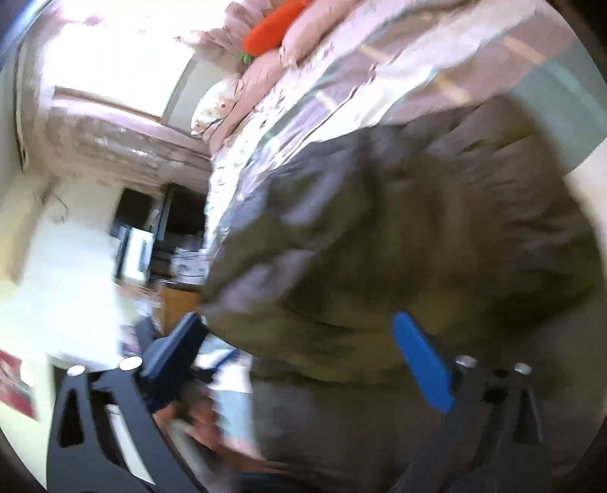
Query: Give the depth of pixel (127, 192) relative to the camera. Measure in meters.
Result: 1.773 meters
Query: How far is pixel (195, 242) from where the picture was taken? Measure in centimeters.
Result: 212.5 centimeters
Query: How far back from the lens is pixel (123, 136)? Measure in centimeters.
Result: 120.6 centimeters
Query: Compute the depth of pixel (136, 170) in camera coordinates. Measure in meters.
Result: 1.518 meters
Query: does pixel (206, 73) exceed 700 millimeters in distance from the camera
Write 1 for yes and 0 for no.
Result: 1
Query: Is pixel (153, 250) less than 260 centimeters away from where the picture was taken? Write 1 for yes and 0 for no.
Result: 1
